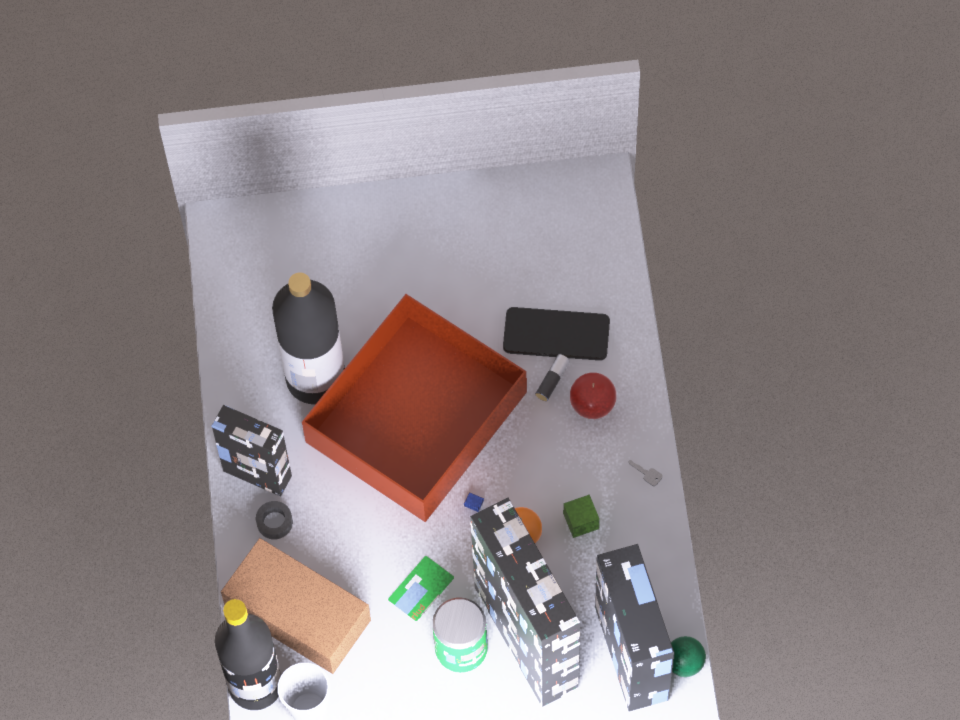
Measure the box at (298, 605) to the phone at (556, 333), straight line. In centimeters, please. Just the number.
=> 58
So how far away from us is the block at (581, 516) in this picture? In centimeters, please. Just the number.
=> 421
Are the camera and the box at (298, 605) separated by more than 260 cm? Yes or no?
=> Yes
